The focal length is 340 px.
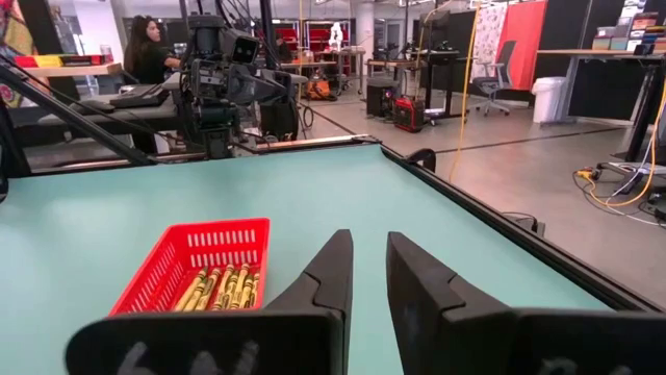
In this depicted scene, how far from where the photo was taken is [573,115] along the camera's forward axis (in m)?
4.71

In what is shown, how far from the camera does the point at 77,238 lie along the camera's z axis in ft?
1.51

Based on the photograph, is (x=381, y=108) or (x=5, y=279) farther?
(x=381, y=108)

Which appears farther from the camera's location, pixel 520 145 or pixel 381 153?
pixel 520 145

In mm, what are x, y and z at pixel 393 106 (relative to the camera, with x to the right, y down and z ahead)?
(790, -1151, 4664)

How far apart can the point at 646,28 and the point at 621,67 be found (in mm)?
768

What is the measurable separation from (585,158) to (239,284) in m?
4.04

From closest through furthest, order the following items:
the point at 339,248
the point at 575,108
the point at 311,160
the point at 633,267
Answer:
the point at 339,248 → the point at 311,160 → the point at 633,267 → the point at 575,108

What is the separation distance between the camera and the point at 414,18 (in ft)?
14.98

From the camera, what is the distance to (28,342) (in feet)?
0.98

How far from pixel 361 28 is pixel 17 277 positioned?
197.14 inches

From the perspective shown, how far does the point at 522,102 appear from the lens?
210.50 inches

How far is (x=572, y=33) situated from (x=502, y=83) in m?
1.00

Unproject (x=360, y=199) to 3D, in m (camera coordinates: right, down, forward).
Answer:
(0.040, 0.015, 0.569)

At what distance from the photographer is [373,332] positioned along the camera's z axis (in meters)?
0.30

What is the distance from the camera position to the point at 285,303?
0.201 feet

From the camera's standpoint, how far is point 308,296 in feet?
0.21

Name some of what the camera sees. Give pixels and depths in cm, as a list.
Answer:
- yellowish paper-wrapped crayons (222,286): 35.1 cm
